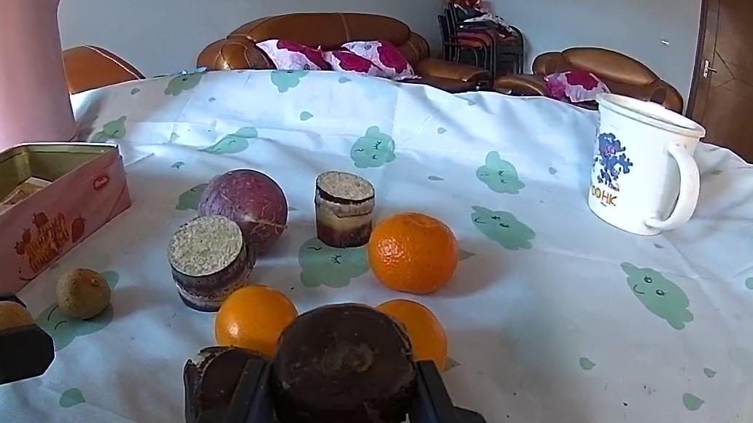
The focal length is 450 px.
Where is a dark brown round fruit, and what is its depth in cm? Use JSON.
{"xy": [346, 375], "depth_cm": 10.4}
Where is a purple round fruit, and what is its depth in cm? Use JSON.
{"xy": [249, 198], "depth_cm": 23.6}
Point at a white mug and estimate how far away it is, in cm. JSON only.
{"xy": [646, 174], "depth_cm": 27.3}
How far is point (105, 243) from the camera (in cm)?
26.8
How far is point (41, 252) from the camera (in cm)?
23.8
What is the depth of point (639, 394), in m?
0.163
